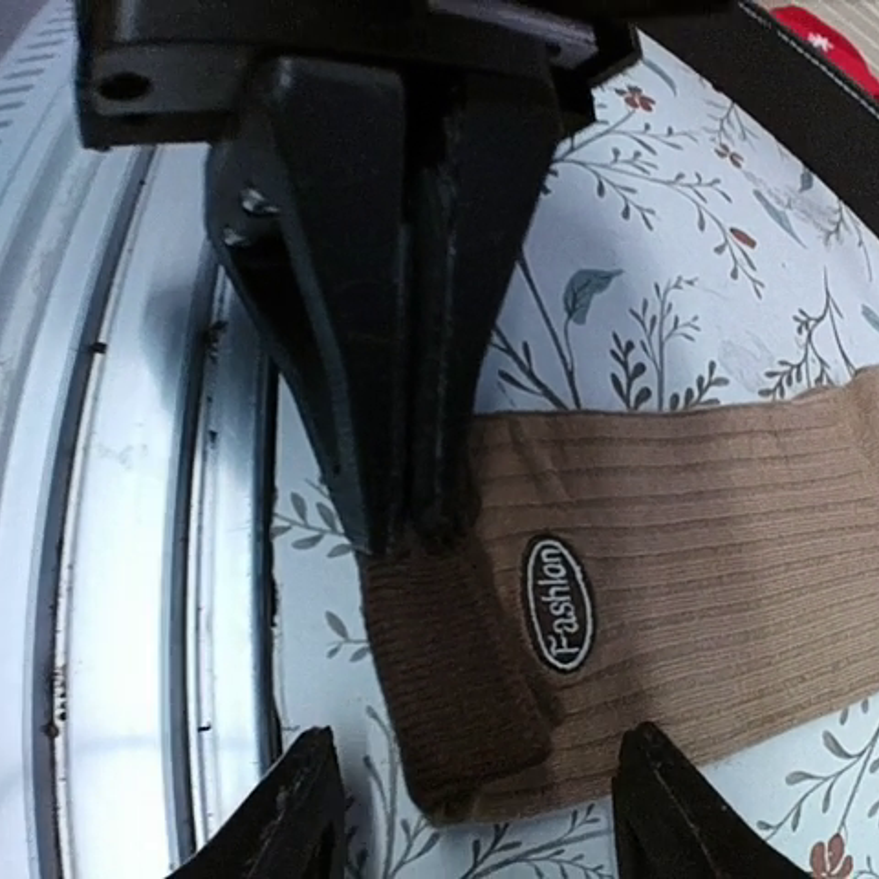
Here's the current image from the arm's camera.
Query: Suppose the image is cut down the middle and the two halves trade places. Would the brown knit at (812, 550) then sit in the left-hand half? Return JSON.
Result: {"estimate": "yes"}
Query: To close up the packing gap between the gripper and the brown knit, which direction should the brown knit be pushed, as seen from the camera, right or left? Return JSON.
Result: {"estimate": "left"}
